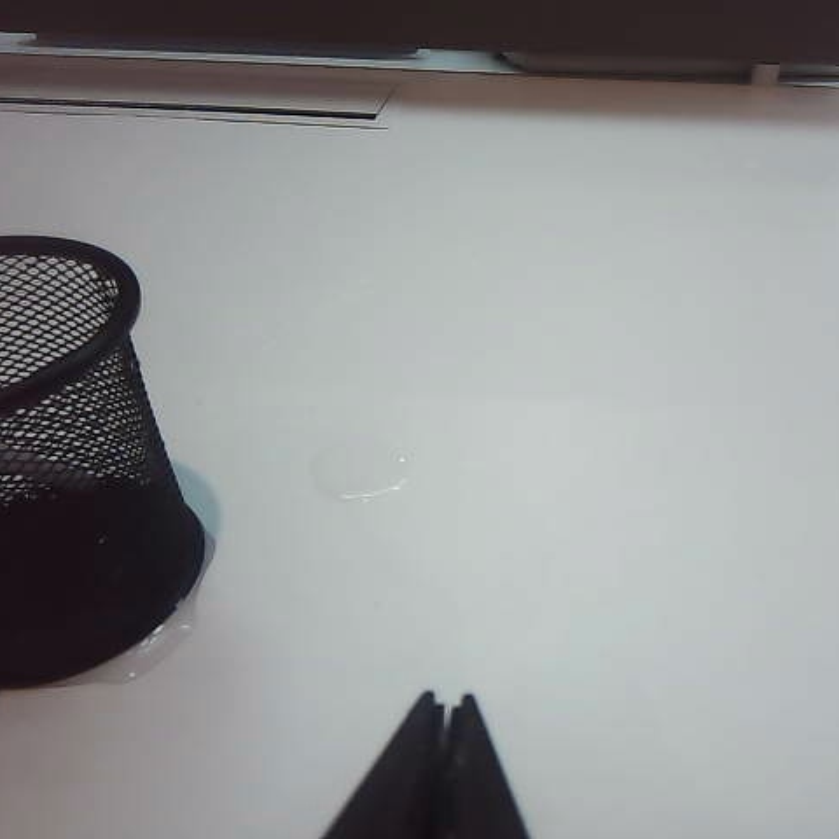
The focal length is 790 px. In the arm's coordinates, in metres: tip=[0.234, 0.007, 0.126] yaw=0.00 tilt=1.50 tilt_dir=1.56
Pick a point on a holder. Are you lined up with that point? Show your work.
Holder: at (51, 474)
Going straight down, the gripper lands: below the picture
Offset right in the picture ≈ -0.113 m
Offset up in the picture ≈ 0.101 m
Picture right, in the arm's axes = (cos(yaw), sin(yaw)) = (cos(0.00), sin(0.00)) = (1.000, 0.000)
Picture up, in the arm's axes = (-sin(yaw), cos(yaw)) = (0.000, 1.000)
Move = offset right × picture right + offset up × picture up = -0.113 × (1.000, 0.000) + 0.101 × (0.000, 1.000) = (-0.113, 0.101) m
Goal = tip + move = (0.234, 0.007) + (-0.113, 0.101) = (0.121, 0.108) m
Distance to move = √((-0.113)² + 0.101²) = 0.152 m
Lined up (within 0.02 m)? 0.152 ≥ 0.02, so no
